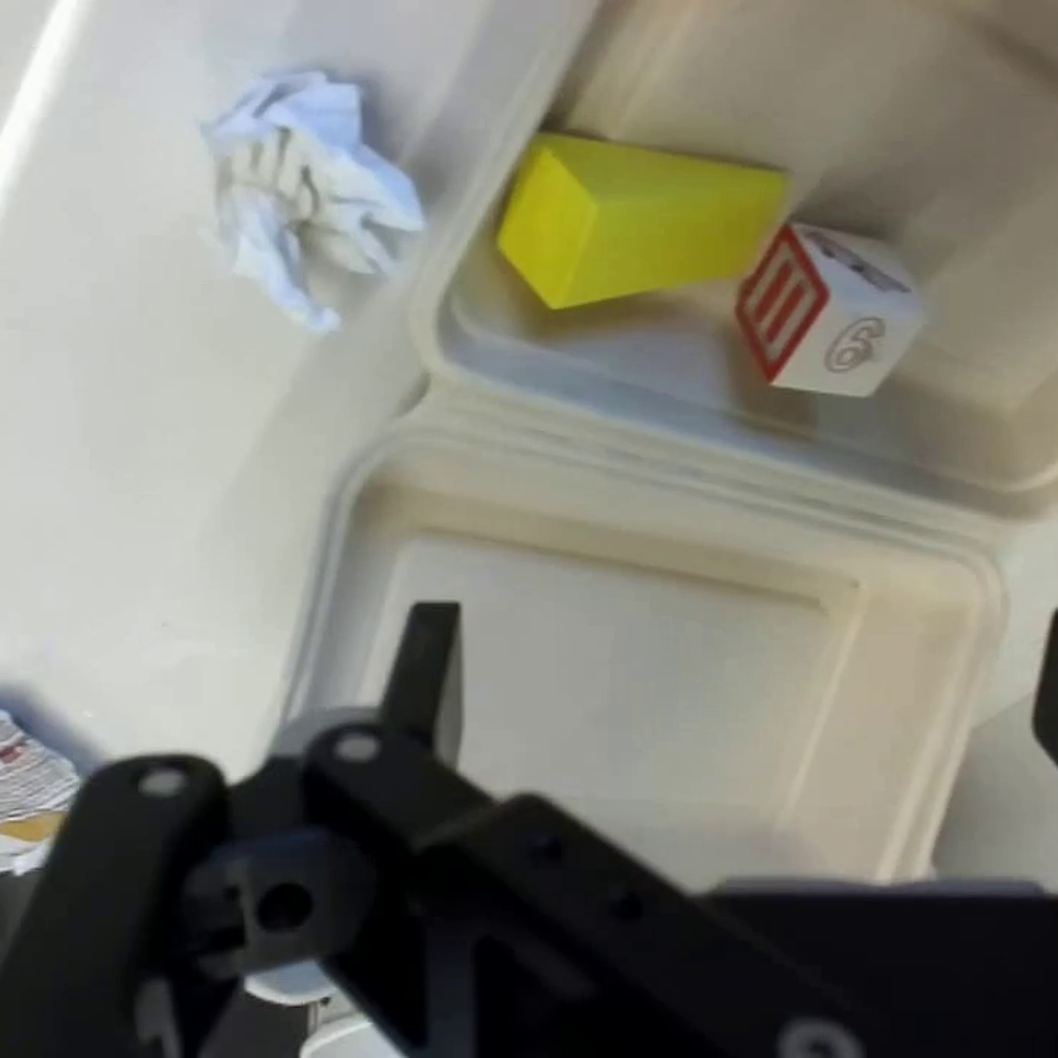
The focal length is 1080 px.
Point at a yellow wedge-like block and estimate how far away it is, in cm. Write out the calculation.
Location: (632, 218)
Edge pixels: (627, 295), (651, 150)
Size in the image = sqrt((651 - 627)^2 + (295 - 150)^2) = 147 px
Physical size: about 3.2 cm
Depth = focal length * physical size / size in the image = 1080 * 3.2 / 147 = 23.5 cm
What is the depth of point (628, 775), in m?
0.356
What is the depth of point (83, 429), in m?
0.269
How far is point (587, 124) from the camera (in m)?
0.234
